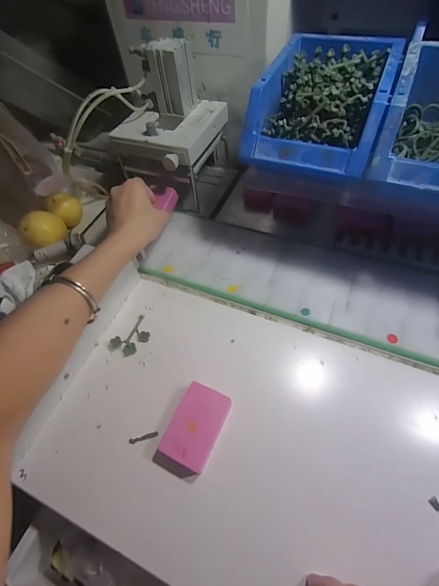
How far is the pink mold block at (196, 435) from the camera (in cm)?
28.5
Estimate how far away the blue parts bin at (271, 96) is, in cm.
32.0
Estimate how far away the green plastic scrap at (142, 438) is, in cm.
29.2
